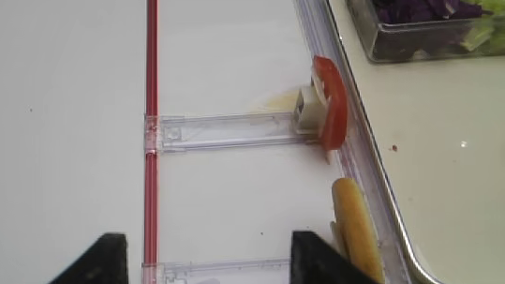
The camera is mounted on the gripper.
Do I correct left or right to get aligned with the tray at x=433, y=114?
My answer: right.
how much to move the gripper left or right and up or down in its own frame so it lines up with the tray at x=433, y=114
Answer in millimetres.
The gripper should go 206 millimetres right and 45 millimetres down.
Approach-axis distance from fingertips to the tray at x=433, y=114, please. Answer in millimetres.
Approximately 296 millimetres.
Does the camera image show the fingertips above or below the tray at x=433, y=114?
In the camera image, the fingertips are below the tray at x=433, y=114.
